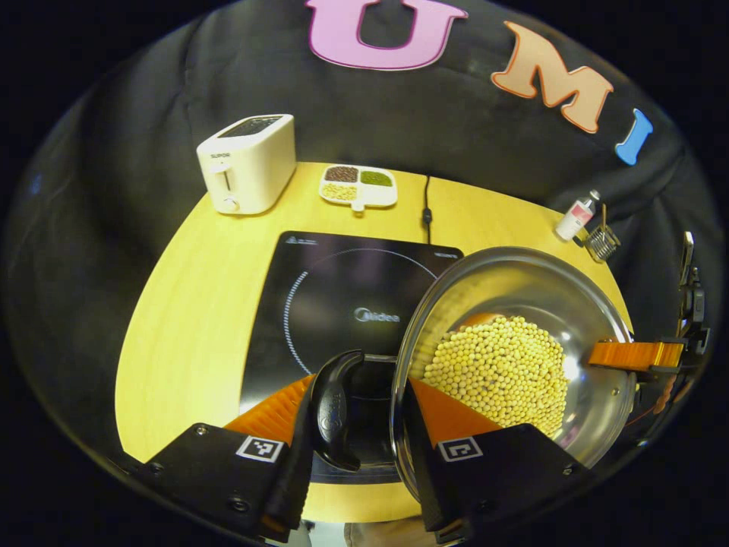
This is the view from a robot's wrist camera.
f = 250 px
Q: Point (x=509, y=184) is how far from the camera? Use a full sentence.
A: The z-distance from the camera to point (x=509, y=184) is 51.3 cm.
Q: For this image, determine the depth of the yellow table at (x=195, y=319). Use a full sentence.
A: Looking through the camera, the yellow table at (x=195, y=319) is about 25.6 cm away.
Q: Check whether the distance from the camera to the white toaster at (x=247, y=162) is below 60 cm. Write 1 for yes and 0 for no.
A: 1
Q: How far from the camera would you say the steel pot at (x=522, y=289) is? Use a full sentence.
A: Seen from the camera, the steel pot at (x=522, y=289) lies at a depth of 20.1 cm.
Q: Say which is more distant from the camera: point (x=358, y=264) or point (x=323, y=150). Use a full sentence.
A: When point (x=358, y=264) and point (x=323, y=150) are compared by camera distance, the farther is point (x=323, y=150).
